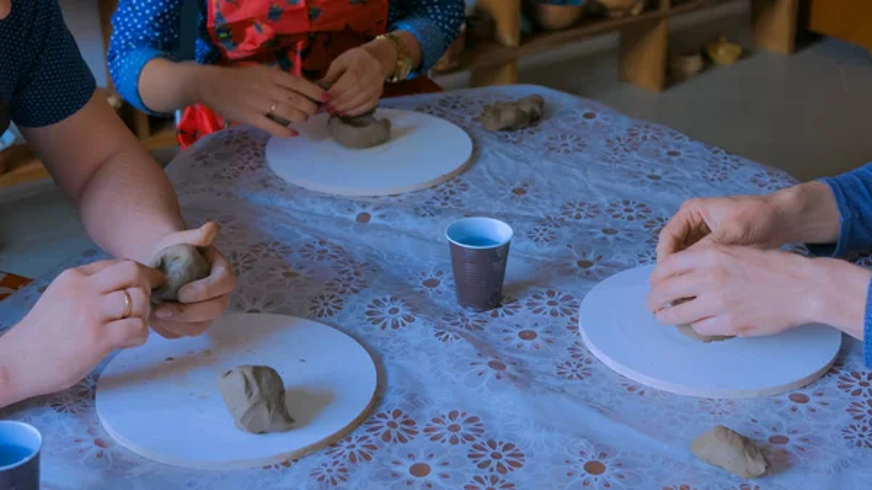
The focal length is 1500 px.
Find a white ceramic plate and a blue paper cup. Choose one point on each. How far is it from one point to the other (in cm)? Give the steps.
White ceramic plate: at (195, 410), depth: about 138.3 cm
Blue paper cup: at (478, 260), depth: about 152.0 cm
Gap in the image plane: about 29.9 cm
Depth gap = 152.0 - 138.3 = 13.7 cm
Total distance = sqrt(gap in the image plane^2 + depth gap^2) = sqrt(29.9^2 + 13.7^2) = 32.9 cm
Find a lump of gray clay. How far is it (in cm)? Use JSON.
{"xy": [256, 399], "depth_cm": 133.4}
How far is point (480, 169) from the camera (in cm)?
188.0
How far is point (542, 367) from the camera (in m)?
1.472
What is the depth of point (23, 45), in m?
1.666
